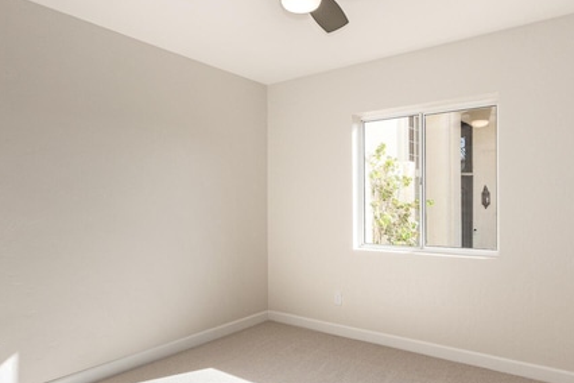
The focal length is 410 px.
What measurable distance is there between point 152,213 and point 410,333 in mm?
2361

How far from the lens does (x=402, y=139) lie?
12.9 ft

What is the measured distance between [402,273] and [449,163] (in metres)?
1.06

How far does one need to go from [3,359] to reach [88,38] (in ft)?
7.09

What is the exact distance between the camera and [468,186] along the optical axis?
3.43 metres

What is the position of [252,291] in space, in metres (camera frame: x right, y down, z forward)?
(-0.35, 1.04, 4.18)

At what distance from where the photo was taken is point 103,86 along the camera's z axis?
3065mm

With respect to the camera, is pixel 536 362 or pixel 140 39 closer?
pixel 536 362

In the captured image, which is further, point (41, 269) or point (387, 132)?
point (387, 132)

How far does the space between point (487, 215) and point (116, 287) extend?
2.97 m

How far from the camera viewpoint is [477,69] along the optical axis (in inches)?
120

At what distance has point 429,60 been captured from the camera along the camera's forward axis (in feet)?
10.9

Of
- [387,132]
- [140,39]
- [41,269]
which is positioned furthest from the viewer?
[387,132]

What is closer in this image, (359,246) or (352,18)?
(352,18)

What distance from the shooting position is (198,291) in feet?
12.0

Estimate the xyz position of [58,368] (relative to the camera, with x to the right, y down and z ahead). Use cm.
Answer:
(-151, 118, 273)

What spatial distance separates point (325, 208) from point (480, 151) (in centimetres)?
147

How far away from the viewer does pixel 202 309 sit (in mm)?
3672

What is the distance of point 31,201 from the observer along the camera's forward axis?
2658mm

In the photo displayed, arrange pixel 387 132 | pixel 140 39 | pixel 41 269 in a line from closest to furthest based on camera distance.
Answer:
pixel 41 269 < pixel 140 39 < pixel 387 132

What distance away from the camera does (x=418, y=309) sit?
3.32 m

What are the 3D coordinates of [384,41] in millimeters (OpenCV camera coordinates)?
(773, -1175, 3196)

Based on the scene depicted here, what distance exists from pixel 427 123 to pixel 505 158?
851 millimetres
